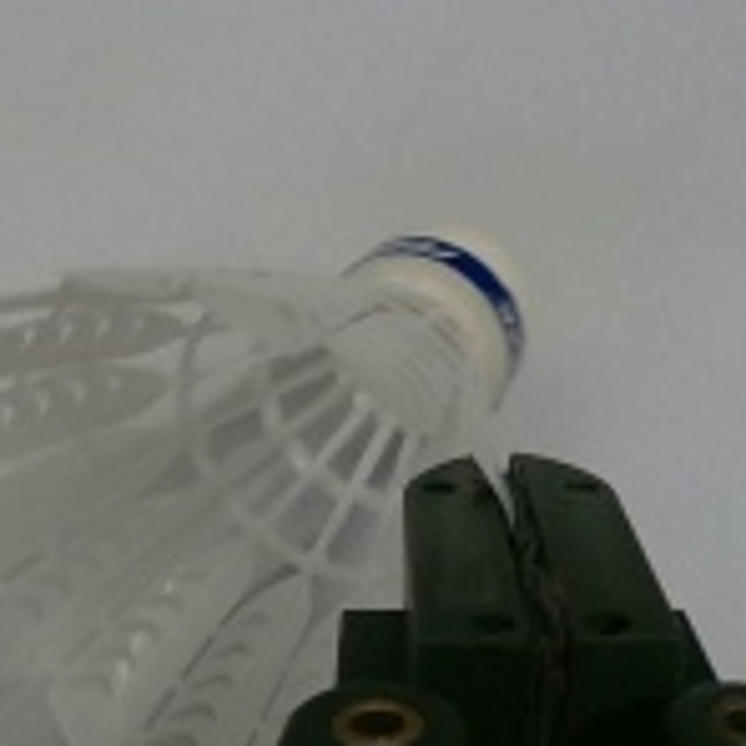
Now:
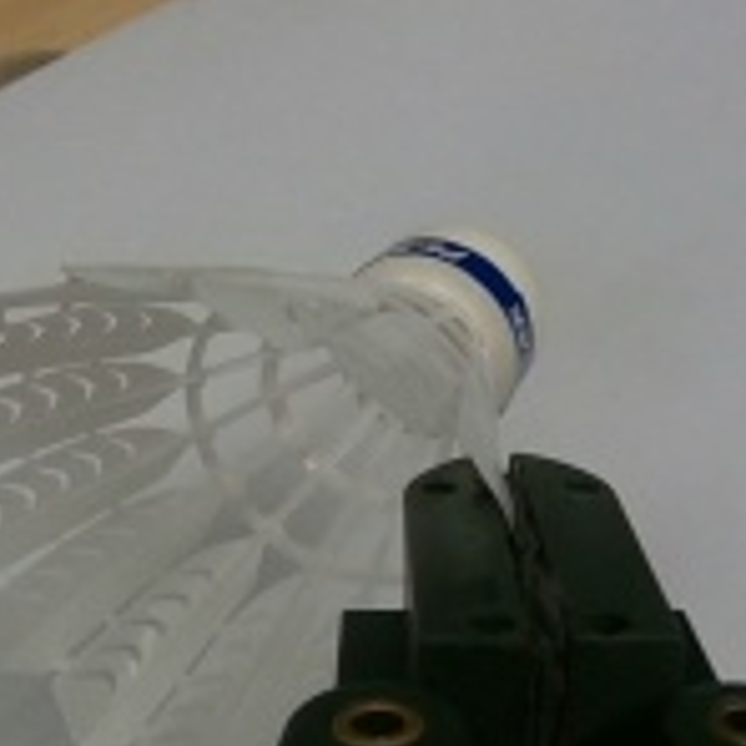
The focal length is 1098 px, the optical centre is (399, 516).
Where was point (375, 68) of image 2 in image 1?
out of view
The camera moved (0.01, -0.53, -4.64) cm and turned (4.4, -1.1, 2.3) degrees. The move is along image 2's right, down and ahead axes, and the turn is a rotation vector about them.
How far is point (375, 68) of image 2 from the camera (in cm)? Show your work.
Same point in image 1: out of view, so can't triangulate
Estimated depth ≈ 30.2 cm
